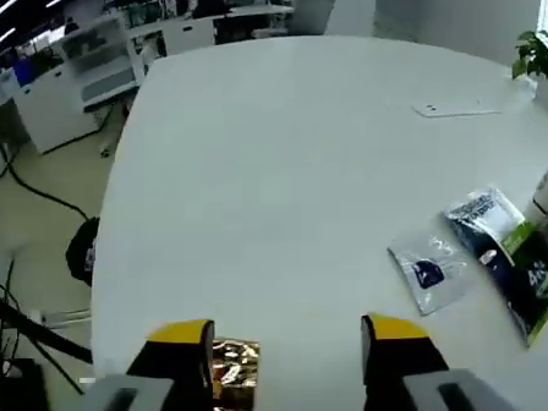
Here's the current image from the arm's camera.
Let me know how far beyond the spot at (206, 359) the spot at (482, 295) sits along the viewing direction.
6.6 centimeters.
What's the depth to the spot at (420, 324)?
It's about 14.3 centimeters away.
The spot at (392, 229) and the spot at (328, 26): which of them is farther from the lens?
The spot at (328, 26) is farther.
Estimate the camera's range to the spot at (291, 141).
Looks like 28.8 centimeters.
